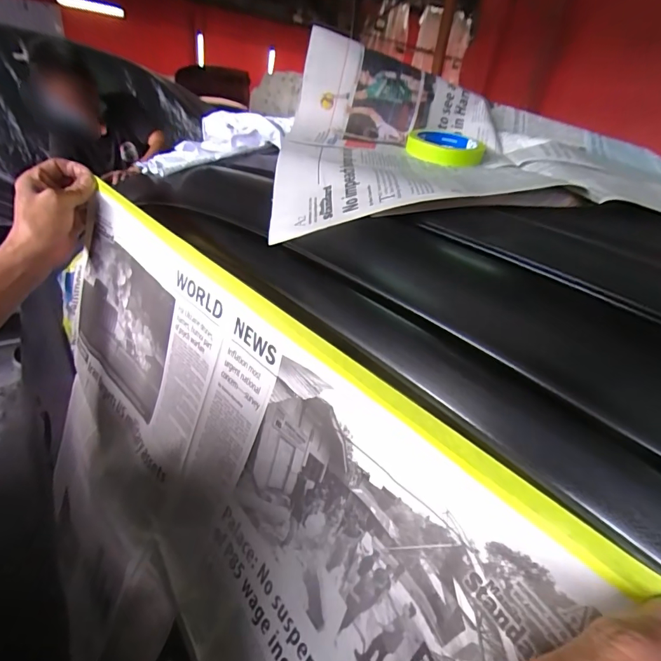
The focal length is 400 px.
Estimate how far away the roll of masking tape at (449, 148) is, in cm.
52.6
